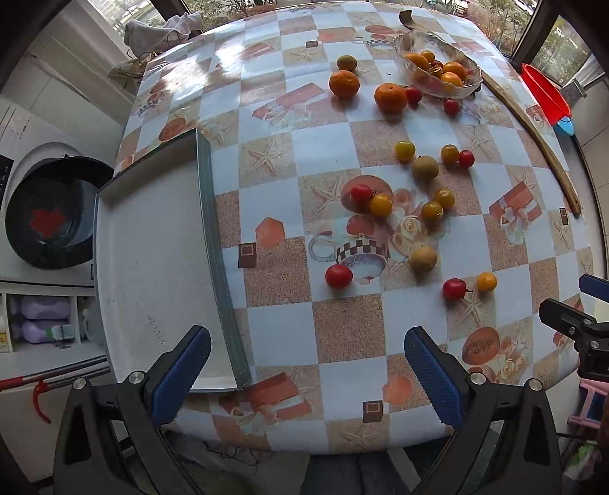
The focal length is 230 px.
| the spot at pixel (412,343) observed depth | 3.9in |
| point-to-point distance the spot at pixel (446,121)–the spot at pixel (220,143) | 11.2in |
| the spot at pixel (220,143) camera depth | 10.0in |
